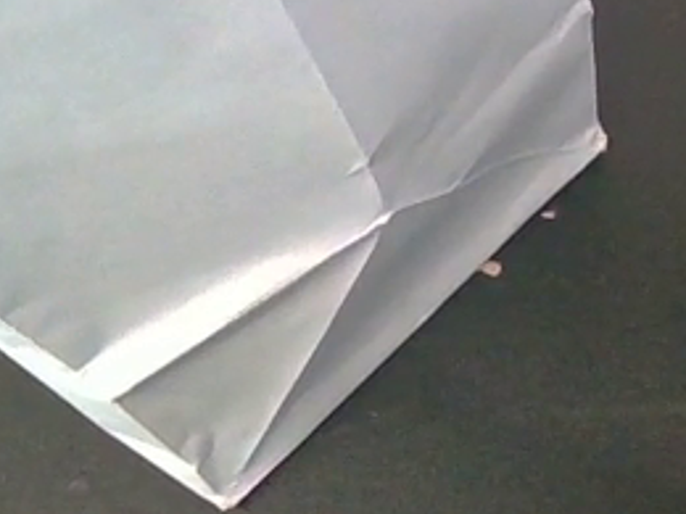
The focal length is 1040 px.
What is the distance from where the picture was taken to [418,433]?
0.208 m

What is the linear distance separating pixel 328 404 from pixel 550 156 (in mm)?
68

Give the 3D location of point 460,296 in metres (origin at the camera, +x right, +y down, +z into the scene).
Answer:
(0.025, 0.008, 0.220)

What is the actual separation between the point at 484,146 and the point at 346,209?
3.3cm

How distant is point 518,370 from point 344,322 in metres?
0.041

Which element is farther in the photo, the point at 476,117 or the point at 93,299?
the point at 476,117

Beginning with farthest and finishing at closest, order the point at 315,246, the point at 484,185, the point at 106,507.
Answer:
the point at 106,507 → the point at 484,185 → the point at 315,246

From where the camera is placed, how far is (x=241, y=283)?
0.167 m

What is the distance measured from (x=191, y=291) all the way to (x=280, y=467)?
65 mm

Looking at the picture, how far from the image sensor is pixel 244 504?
213 millimetres

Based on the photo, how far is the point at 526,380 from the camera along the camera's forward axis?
0.206 meters

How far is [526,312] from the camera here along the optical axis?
21.3cm

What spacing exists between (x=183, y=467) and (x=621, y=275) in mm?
95

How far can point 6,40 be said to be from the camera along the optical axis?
0.116 metres

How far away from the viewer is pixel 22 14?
11.5 cm

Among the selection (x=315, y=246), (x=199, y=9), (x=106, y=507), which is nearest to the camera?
(x=199, y=9)

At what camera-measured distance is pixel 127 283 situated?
15.5 cm

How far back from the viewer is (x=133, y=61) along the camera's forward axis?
126 mm

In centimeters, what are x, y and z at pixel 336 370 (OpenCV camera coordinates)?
(-0.1, 2.2, 20.3)

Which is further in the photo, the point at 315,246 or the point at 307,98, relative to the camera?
the point at 315,246

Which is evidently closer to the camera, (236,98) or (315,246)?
(236,98)

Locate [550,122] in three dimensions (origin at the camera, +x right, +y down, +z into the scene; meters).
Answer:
(0.041, -0.026, 0.201)

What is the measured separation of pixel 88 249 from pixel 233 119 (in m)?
0.027
